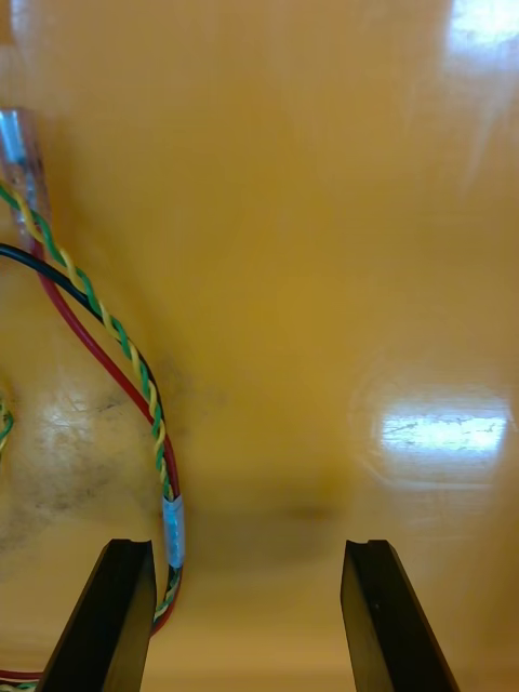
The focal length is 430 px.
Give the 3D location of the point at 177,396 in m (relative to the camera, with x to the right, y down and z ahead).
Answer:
(-0.016, 0.011, 0.092)

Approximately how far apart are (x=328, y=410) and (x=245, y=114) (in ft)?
0.20

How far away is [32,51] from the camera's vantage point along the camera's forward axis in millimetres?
63

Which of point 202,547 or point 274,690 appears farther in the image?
point 274,690

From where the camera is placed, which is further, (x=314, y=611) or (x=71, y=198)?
(x=314, y=611)

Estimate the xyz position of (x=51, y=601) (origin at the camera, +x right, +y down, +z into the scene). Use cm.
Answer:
(-5.9, 7.5, 12.4)

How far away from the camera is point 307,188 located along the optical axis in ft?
0.24

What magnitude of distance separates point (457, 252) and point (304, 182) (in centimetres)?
3.3

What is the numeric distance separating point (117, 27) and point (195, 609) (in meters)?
0.14

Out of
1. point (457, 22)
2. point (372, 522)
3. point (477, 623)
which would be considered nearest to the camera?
point (457, 22)

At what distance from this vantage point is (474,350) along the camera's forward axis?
0.09 metres

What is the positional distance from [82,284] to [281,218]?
0.04 m

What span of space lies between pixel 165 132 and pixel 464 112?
0.161 feet

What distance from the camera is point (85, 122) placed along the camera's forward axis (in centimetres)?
6.8

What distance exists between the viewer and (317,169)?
0.07m

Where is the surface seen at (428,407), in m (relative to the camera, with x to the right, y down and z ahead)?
(0.041, 0.014, 0.097)

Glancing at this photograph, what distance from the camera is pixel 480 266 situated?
0.08 m

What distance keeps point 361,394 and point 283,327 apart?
24mm

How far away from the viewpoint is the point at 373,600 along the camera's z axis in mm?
85

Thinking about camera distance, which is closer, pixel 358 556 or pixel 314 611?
pixel 358 556

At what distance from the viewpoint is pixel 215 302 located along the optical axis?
8.3 cm

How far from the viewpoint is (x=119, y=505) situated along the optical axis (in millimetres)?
107

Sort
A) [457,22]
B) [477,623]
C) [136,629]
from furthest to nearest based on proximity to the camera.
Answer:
[477,623], [136,629], [457,22]
